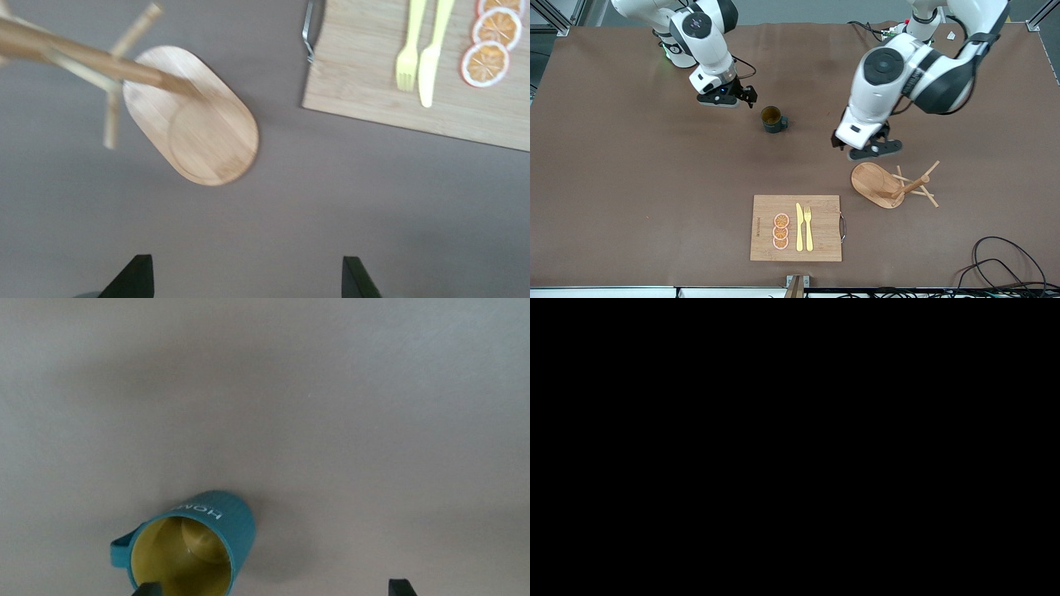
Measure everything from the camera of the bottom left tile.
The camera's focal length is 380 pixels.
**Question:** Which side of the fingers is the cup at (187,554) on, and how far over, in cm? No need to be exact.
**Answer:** 10 cm to the left

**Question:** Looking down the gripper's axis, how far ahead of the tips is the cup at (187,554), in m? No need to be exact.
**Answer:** 0.19 m

